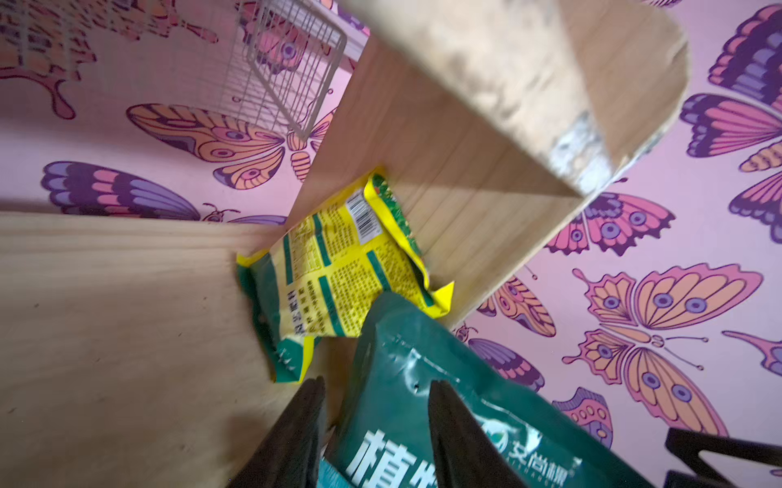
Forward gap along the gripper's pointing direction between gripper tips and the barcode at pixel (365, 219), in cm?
Around 11.5 centimetres to go.
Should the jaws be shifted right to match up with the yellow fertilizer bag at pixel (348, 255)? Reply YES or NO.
NO
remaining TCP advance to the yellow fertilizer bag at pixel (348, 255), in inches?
4.1 inches in the pointing direction.
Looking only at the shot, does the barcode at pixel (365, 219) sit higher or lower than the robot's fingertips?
The barcode at pixel (365, 219) is higher in the shot.
